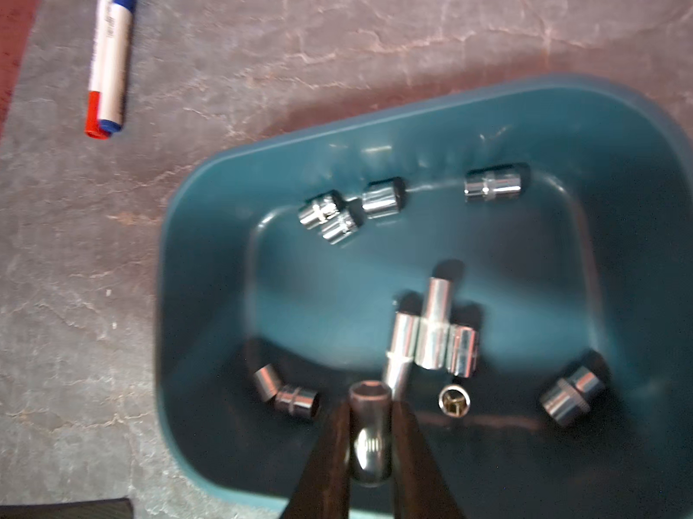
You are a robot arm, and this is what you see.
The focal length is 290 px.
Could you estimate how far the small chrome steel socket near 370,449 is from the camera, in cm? 8.4 cm
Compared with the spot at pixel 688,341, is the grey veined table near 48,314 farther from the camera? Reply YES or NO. YES
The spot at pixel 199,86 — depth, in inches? 10.4 in
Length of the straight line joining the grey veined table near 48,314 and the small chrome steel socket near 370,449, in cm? 37.8 cm
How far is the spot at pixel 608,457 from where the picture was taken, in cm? 11.9 cm
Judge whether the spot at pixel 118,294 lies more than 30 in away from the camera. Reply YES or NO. NO
